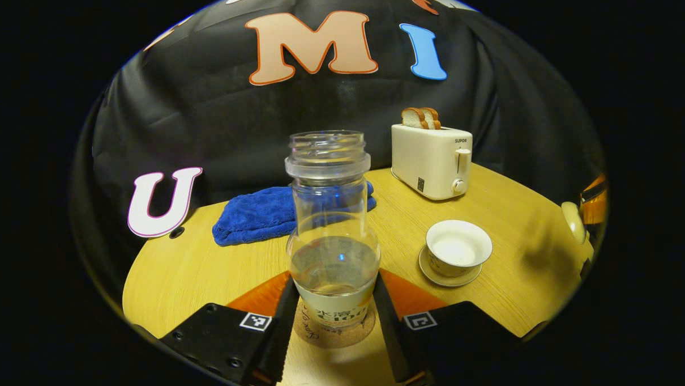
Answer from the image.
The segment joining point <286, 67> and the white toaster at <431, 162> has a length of 0.399 m.
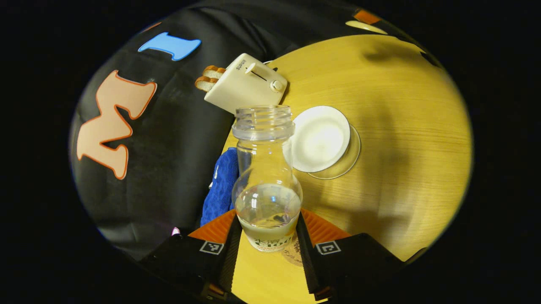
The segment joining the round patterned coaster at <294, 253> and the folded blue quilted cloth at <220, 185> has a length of 0.230 m.
